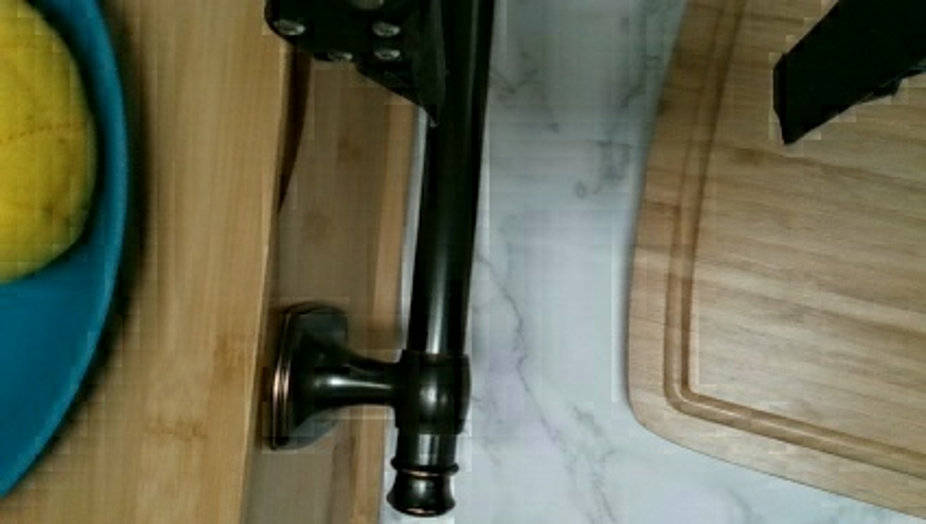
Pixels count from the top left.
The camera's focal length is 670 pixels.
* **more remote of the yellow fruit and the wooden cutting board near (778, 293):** The wooden cutting board.
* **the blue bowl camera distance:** 0.21 m.
